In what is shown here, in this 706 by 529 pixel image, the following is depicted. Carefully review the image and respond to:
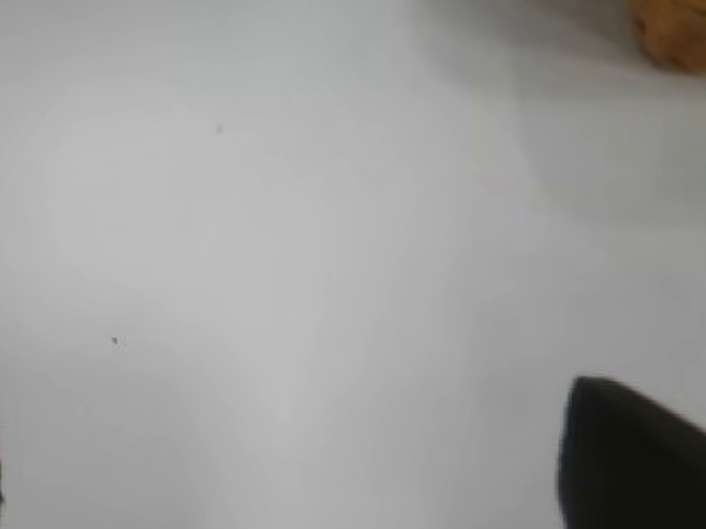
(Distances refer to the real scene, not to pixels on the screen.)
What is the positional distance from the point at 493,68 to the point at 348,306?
0.123 meters

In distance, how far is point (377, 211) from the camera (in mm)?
358

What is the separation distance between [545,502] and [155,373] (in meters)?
0.154

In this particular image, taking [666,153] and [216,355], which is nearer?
[216,355]

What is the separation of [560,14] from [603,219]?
0.311ft

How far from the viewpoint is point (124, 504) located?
314 millimetres

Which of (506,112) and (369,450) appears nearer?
(369,450)

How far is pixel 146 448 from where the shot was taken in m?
0.321

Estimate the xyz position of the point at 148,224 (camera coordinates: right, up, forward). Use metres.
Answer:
(-0.081, 0.016, 0.344)

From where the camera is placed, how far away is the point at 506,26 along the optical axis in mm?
388

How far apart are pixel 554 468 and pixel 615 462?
0.238 m

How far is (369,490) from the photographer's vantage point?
1.073 feet

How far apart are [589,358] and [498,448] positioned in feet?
0.171

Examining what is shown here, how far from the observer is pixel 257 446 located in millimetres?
326

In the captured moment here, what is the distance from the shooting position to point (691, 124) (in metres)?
0.384

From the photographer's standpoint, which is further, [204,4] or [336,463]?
[204,4]

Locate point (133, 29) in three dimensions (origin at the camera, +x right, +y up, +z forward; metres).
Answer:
(-0.093, 0.100, 0.366)

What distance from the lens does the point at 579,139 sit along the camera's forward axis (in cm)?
37.7

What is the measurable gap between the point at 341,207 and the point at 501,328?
7.9 cm

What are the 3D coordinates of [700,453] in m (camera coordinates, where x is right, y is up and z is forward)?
(0.038, -0.021, 0.099)

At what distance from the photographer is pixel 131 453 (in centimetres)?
31.9
